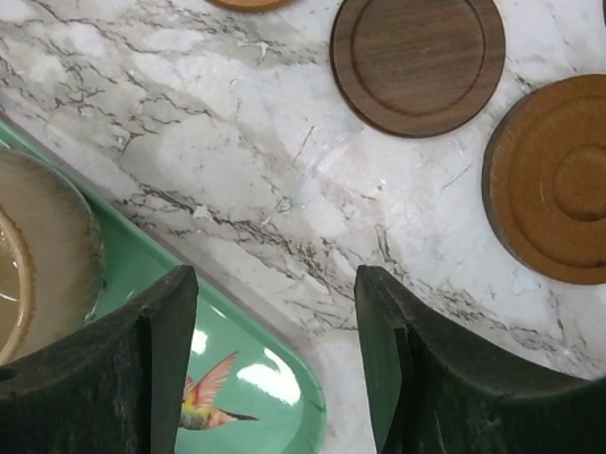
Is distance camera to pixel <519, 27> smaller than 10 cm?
Nope
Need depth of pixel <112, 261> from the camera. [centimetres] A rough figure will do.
27 cm
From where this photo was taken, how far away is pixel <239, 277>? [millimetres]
278 mm
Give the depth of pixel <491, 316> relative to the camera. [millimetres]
285 mm
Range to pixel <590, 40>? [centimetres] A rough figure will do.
27 cm
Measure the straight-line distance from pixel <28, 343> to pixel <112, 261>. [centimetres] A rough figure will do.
9 cm
